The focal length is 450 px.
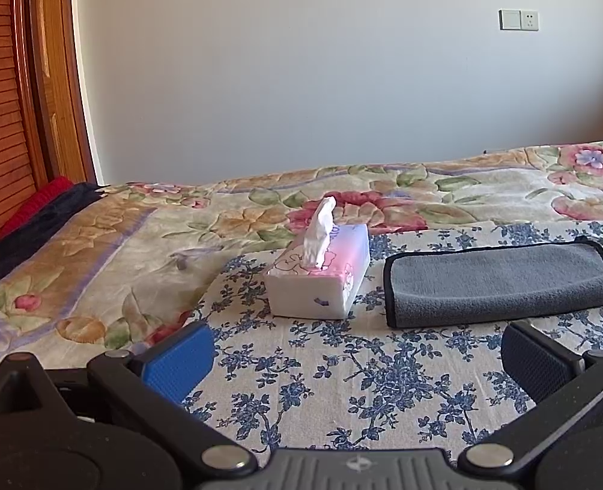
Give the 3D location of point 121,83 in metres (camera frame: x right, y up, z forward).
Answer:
(-0.805, 0.684, 1.757)

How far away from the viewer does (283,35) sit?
161.0cm

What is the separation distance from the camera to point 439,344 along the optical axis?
0.403 m

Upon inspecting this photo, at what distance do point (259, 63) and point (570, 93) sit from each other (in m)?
1.292

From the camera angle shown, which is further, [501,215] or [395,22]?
[395,22]

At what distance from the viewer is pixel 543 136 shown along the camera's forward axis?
1621 mm

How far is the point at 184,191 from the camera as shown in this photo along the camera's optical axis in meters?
1.067

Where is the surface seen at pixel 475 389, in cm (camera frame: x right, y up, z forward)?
(14.0, -12.1, 33.6)

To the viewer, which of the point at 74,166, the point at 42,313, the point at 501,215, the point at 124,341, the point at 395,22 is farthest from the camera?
the point at 74,166

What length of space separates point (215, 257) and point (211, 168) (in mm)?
1235

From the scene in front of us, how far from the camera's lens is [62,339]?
0.522 meters

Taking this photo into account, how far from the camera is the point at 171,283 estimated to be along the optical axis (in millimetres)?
649

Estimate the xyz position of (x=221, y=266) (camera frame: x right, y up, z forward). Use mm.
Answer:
(-123, -33, 683)

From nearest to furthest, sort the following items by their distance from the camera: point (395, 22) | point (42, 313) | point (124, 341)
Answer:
point (124, 341), point (42, 313), point (395, 22)

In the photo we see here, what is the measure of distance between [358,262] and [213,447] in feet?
1.508

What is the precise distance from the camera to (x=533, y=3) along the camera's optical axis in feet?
4.632

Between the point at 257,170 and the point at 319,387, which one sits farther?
the point at 257,170

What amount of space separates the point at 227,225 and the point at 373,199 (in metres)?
0.294

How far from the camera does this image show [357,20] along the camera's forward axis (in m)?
1.554

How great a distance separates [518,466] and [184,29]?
6.224 ft

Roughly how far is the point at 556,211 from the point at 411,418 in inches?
22.53

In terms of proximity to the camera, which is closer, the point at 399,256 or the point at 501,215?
the point at 399,256

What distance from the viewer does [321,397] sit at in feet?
1.183
